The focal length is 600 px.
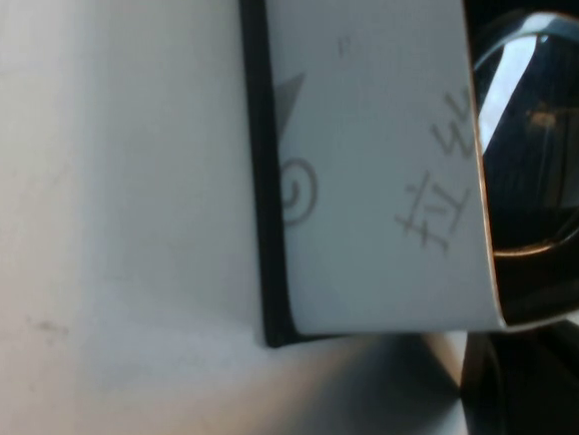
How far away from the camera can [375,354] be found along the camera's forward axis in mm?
100

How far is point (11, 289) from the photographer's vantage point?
6.3 cm

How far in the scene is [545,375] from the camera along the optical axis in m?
0.087

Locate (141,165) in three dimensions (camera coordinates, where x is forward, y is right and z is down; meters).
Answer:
(0.076, -0.019, -0.006)

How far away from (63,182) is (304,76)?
3.5 centimetres

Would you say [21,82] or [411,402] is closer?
[21,82]

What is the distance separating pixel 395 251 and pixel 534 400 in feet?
0.093

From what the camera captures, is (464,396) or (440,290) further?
(464,396)

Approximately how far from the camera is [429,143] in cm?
7.2

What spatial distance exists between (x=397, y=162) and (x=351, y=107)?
0.033ft

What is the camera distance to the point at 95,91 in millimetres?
74

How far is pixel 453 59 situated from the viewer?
0.225 feet

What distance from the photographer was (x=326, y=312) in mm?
83

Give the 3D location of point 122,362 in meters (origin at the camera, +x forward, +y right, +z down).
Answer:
(0.069, -0.019, 0.017)

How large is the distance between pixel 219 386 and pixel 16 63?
1.79 inches

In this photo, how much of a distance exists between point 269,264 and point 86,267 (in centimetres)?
2.7

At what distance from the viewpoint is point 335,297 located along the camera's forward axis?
0.082 m

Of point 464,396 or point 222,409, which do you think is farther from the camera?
point 464,396

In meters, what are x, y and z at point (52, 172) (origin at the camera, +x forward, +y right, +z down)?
(0.068, -0.027, -0.005)

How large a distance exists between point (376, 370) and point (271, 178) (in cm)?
3.7

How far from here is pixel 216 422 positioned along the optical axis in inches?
3.01
